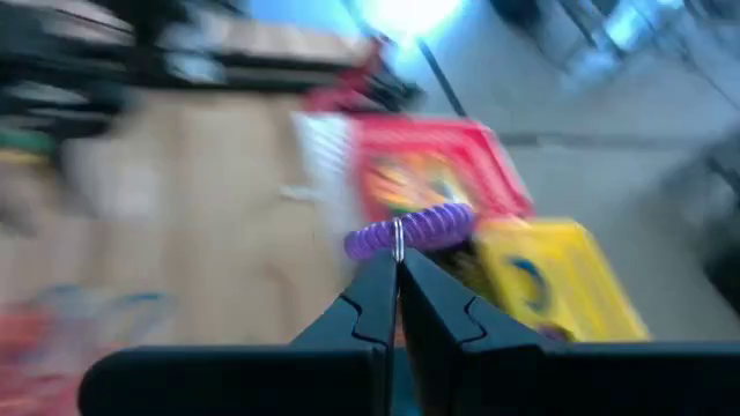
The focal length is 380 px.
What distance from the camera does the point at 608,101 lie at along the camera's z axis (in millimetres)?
2863

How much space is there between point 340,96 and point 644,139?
117.69 inches

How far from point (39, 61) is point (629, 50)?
3976mm

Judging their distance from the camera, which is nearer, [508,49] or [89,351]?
[89,351]

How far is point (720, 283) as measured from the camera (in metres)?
2.048

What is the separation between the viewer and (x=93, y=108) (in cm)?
45.6

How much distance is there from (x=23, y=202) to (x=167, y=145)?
0.505 feet

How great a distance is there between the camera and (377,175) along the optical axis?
0.345 meters

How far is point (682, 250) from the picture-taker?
2137 millimetres

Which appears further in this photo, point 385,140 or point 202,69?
point 202,69

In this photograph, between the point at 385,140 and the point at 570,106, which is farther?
the point at 570,106

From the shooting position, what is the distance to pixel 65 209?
15.52 inches

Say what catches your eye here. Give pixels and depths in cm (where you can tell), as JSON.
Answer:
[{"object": "purple coiled ring", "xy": [412, 231]}, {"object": "red basket", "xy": [434, 179], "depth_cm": 36.6}, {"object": "yellow basket", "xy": [544, 283], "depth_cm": 35.4}]

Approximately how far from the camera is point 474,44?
8.769 ft

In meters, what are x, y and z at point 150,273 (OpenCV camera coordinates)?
(-0.225, 0.070, 0.389)

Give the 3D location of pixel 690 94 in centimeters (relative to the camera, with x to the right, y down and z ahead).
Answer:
(298.7, -103.5, 345.1)

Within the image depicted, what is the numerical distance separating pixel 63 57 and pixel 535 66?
2.950m

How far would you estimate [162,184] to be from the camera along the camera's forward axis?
0.445m
